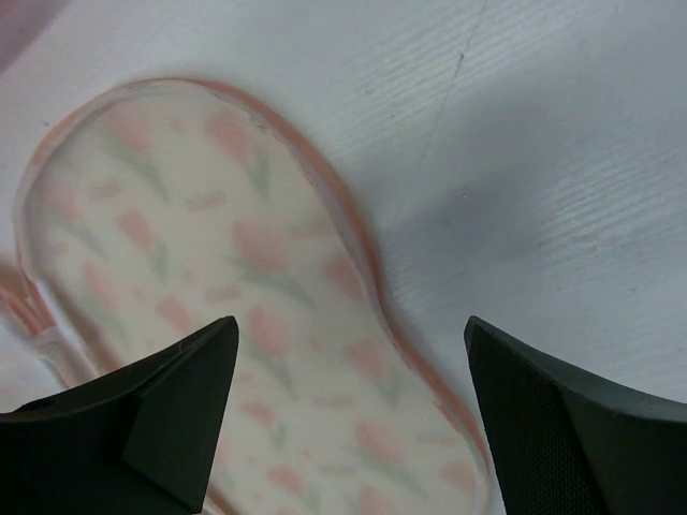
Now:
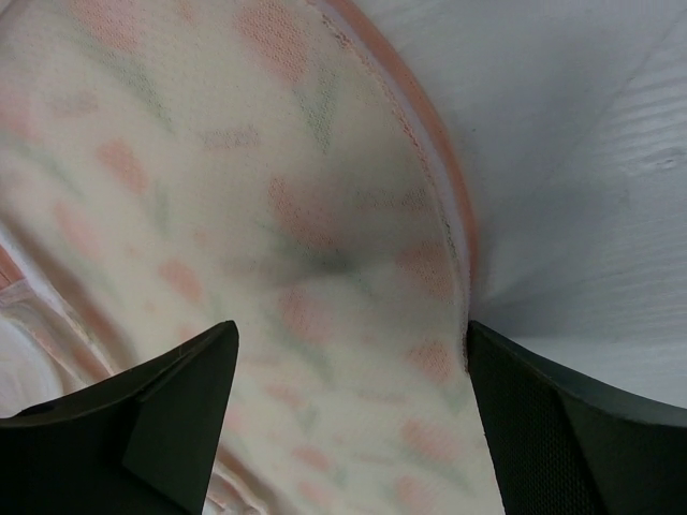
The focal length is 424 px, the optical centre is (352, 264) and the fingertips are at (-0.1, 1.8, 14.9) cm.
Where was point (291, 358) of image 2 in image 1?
[261, 373]
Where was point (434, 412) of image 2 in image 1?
[377, 411]
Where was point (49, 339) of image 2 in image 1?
[69, 373]
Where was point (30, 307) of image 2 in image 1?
[57, 347]
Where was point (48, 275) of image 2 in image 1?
[74, 321]
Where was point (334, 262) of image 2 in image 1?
[281, 281]
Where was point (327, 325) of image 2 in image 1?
[284, 336]
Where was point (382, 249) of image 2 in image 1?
[311, 266]
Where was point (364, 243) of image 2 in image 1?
[299, 263]
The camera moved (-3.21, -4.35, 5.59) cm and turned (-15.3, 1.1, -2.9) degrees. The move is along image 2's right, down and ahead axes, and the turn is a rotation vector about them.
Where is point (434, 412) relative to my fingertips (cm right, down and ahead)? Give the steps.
Match in image 1: (377, 411)
Lens distortion: small
Corrected for the turn = (377, 411) rotated by (15.3, -1.1, 2.9) degrees = (363, 293)
Disparity in y = 293 - 412 = -119 px
Pixels from centre = 293 - 264 = 29 px
Depth = (focal length · move down - pixels from centre · move ahead) / disparity = (424 · (-4.35) - 29 · 5.59) / (-119) = (-1844.4 - 162.11) / (-119) = -2006.51 / (-119) = 16.9 cm
Right of the camera = (x - centre x) · depth / focal length = (434 - 352) · 16.9 / 424 = 3.3 cm
Down from the camera = (y - centre y) · depth / focal length = (412 - 264) · 16.9 / 424 = 5.9 cm
From the fingertips = (right, down, depth) - fingertips = (3.3, 5.9, 16.9) - (-0.1, 1.8, 14.9) = (3.4, 4.1, 2.0) cm
Would the fingertips close on that exact spot? no
